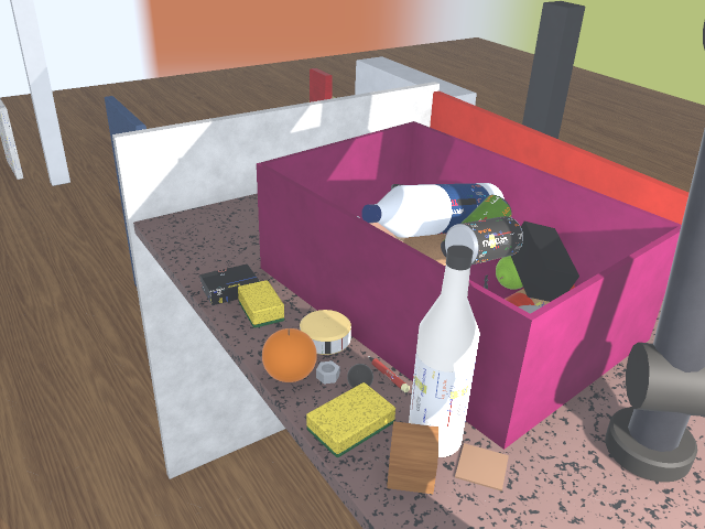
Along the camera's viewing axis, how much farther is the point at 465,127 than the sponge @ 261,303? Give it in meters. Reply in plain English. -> Relative to the sponge @ 261,303, the point at 465,127 is further back by 0.553 m.
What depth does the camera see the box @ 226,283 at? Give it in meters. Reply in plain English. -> From the viewpoint of this photo, the box @ 226,283 is 1.186 m away.
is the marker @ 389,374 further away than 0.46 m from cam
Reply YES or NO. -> YES
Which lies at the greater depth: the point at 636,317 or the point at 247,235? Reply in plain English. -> Looking at the point at 636,317 and the point at 247,235, the one further back is the point at 247,235.
